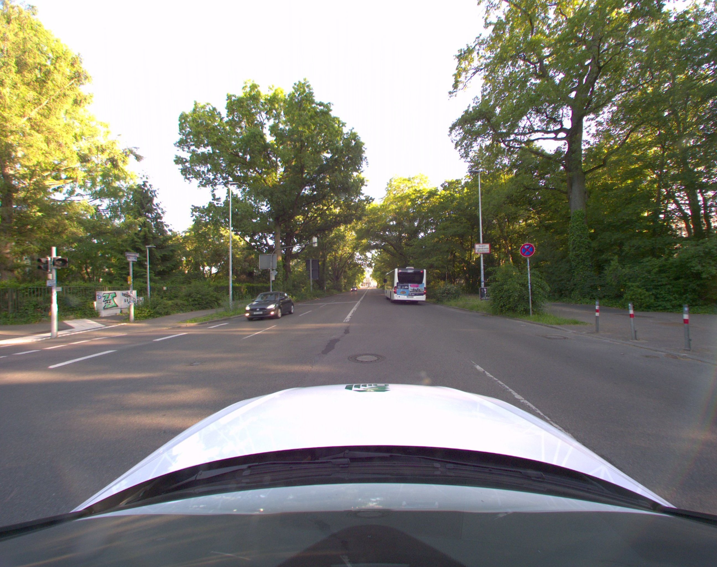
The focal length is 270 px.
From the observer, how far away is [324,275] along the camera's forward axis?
49774 millimetres

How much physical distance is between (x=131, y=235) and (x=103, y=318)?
29.6 ft

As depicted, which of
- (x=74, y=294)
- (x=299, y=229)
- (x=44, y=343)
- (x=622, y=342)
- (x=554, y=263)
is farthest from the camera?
(x=299, y=229)

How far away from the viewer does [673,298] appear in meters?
11.8

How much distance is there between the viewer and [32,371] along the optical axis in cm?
581

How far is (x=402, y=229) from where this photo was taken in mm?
38079

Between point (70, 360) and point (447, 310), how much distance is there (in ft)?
51.8

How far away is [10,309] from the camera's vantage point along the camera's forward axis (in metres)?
13.7

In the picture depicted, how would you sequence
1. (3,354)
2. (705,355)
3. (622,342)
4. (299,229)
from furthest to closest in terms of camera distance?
(299,229), (3,354), (622,342), (705,355)

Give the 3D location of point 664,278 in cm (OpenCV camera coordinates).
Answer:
(1374, -17, 1224)

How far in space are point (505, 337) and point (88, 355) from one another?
11.3 meters

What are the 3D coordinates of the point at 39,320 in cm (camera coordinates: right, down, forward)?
(-1667, 195, 1379)

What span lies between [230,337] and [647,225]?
69.6 ft

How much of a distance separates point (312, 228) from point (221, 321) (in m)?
18.3

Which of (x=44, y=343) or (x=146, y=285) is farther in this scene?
(x=146, y=285)

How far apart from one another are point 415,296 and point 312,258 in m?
27.6

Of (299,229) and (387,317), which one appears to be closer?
(387,317)

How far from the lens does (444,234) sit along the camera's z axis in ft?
96.1

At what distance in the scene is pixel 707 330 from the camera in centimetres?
766

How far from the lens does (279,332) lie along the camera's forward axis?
9.50 meters

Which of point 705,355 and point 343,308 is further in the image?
point 343,308

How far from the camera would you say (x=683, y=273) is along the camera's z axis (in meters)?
12.1

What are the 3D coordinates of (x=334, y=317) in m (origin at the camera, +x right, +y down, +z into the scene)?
(-1.42, 1.72, 13.08)
